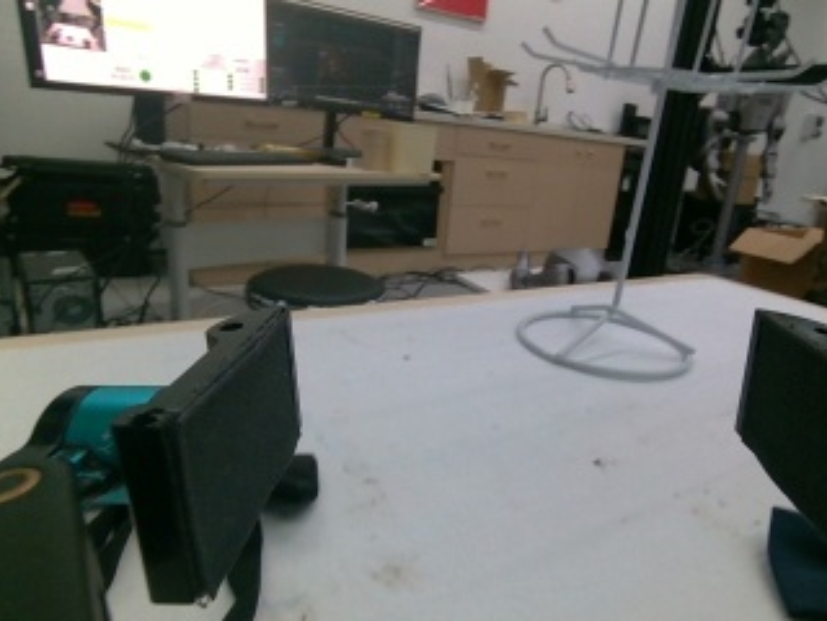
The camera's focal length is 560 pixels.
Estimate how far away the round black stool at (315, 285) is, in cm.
122.6
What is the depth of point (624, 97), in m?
3.538
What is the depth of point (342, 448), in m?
0.272
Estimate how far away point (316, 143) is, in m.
2.518
